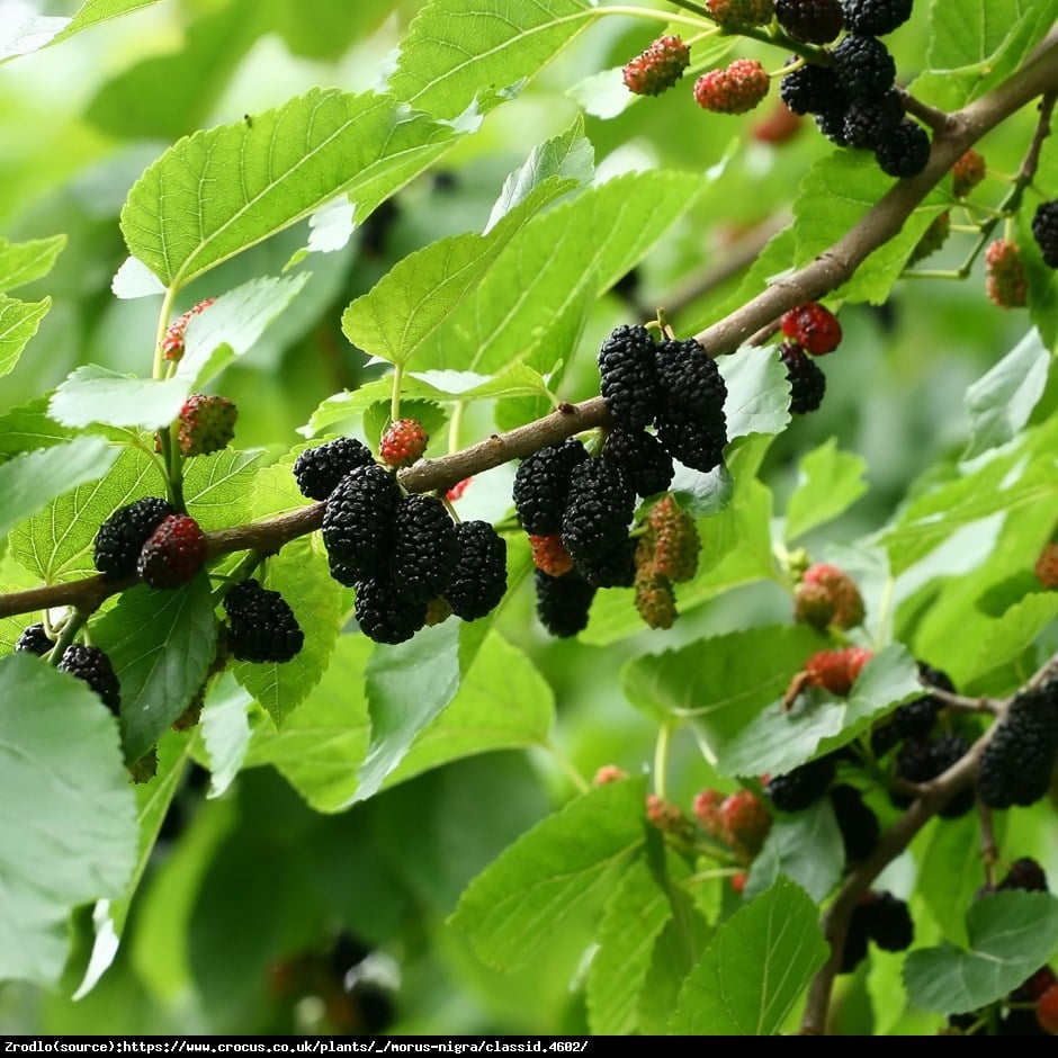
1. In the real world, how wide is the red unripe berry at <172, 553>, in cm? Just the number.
1.1
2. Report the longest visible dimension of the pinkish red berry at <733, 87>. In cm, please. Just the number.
1.7
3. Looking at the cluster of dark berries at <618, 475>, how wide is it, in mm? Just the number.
34
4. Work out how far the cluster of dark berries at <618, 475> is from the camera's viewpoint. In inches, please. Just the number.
18.3
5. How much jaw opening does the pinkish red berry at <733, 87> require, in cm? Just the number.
1.1
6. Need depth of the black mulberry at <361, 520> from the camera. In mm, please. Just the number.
445
